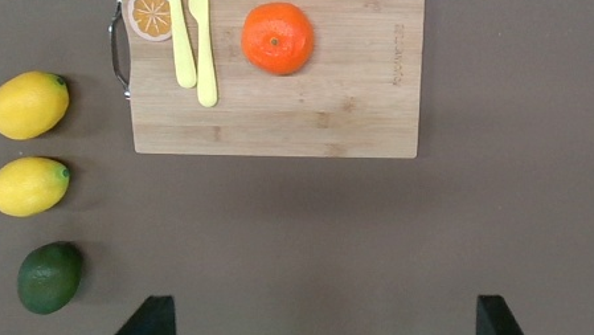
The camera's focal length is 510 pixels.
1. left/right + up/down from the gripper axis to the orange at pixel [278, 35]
It's 0.071 m to the left and 0.108 m up in the gripper's frame.
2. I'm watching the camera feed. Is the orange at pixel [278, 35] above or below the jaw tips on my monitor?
The orange at pixel [278, 35] appears above the jaw tips in the photo.
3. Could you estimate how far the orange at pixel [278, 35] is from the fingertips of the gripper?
Around 0.377 m to the orange at pixel [278, 35].
